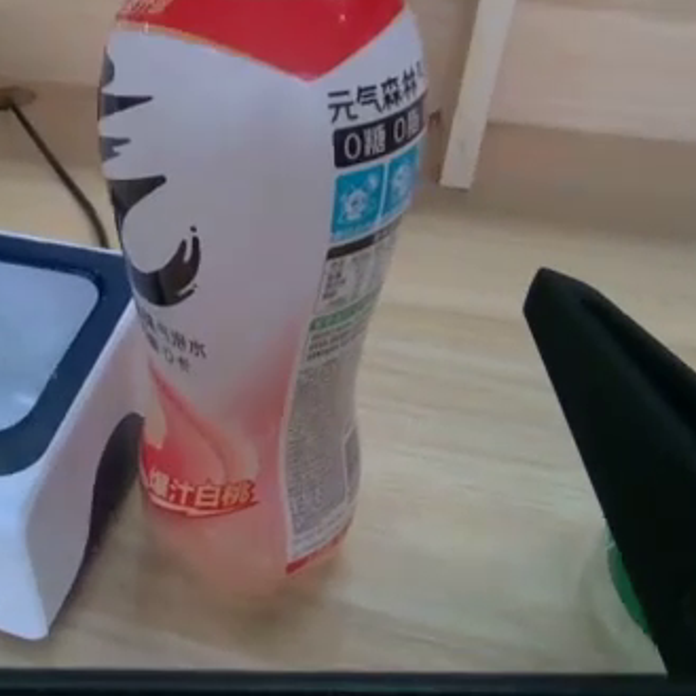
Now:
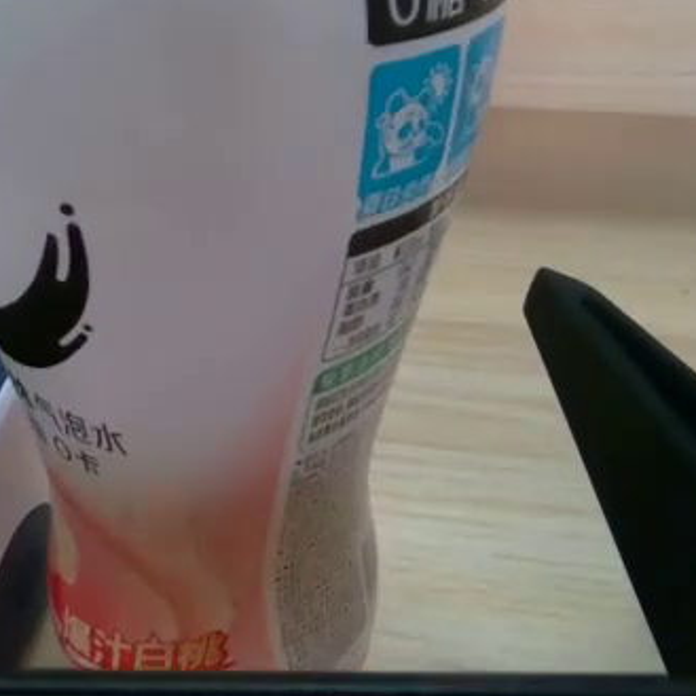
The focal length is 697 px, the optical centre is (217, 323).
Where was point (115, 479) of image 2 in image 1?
[196, 375]
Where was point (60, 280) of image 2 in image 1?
[185, 261]
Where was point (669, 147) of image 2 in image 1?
[679, 173]
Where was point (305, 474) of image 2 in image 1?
[305, 381]
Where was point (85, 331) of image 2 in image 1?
[193, 287]
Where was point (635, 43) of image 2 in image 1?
[657, 79]
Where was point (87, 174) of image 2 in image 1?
[205, 213]
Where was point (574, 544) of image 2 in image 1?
[520, 481]
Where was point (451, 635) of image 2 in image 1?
[416, 532]
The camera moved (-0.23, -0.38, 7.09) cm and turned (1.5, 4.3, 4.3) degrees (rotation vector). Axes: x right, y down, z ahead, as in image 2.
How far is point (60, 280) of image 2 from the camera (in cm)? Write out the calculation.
In image 1: (185, 261)
Lens distortion: small
Corrected for the turn = (185, 261) rotated by (-1.5, -4.3, -4.3) degrees = (129, 284)
Shift in x = 129 - 60 = 69 px
Pixels from centre = 129 - 217 = -88 px
Depth = (focal length × move right - pixels from centre × move ahead) / shift = (697 × (-0.23) - (-88) × 7.09) / 69 = (-160.31 - (-623.92)) / 69 = 463.61 / 69 = 6.7 cm
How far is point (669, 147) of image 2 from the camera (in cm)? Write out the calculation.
In image 1: (679, 173)
Lens distortion: small
Corrected for the turn = (679, 173) rotated by (-1.5, -4.3, -4.3) degrees = (594, 168)
Shift in x = 594 - 669 = -75 px
Pixels from centre = 594 - 217 = 377 px
Depth = (focal length × move right - pixels from centre × move ahead) / shift = (697 × (-0.23) - 377 × 7.09) / (-75) = (-160.31 - 2672.93) / (-75) = -2833.24 / (-75) = 37.8 cm
